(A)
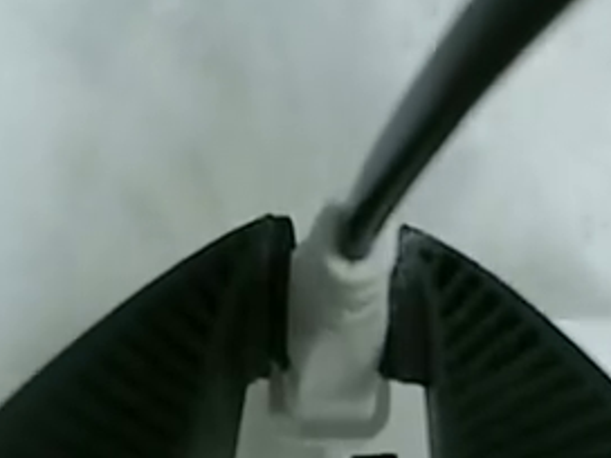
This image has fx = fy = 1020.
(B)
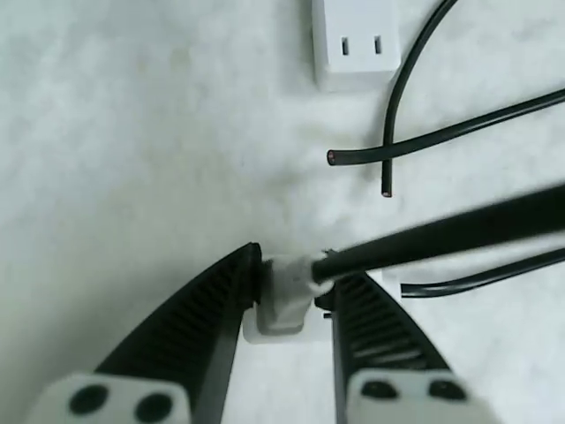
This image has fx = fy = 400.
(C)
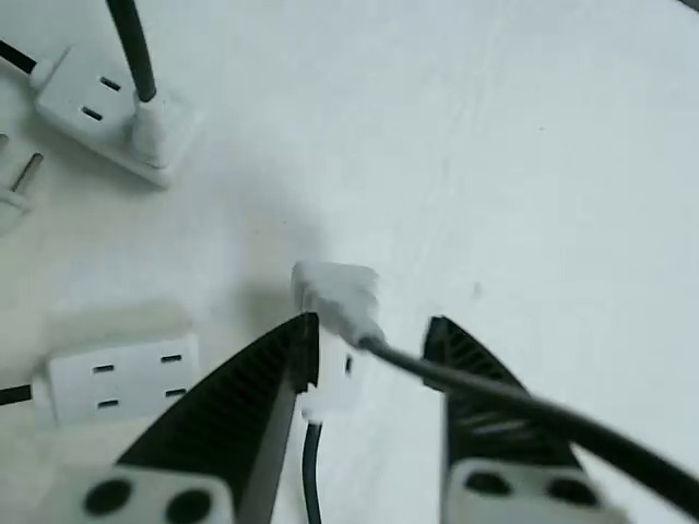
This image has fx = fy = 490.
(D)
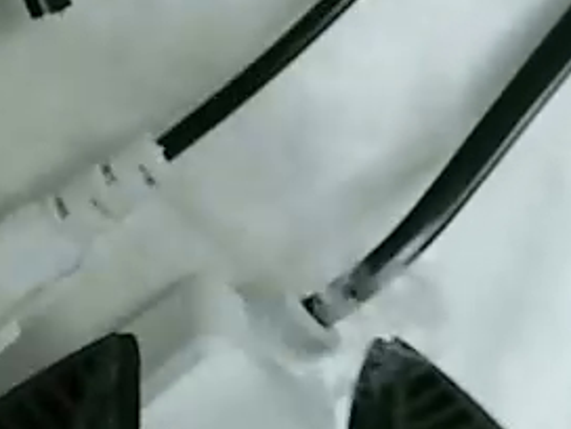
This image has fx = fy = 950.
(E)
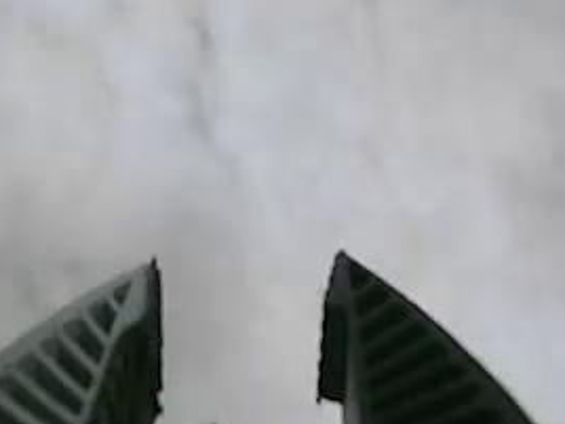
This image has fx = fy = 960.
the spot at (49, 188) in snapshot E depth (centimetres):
15.9
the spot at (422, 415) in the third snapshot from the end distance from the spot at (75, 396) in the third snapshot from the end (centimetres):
13.0
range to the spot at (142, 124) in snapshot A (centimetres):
19.7
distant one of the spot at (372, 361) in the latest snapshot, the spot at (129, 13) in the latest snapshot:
spot at (129, 13) in the latest snapshot
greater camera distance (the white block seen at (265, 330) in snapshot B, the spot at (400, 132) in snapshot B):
spot at (400, 132) in snapshot B
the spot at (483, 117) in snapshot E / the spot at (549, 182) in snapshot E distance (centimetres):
1.3
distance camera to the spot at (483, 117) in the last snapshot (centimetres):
14.6
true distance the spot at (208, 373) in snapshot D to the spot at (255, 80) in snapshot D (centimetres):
3.9
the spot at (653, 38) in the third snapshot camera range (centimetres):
23.6
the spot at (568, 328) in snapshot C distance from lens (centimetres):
22.2
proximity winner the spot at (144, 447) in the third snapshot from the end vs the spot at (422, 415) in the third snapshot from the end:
spot at (144, 447) in the third snapshot from the end
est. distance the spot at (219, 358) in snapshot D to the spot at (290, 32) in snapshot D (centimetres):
4.3
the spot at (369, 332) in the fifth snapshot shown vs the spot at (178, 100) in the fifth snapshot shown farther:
spot at (178, 100) in the fifth snapshot shown
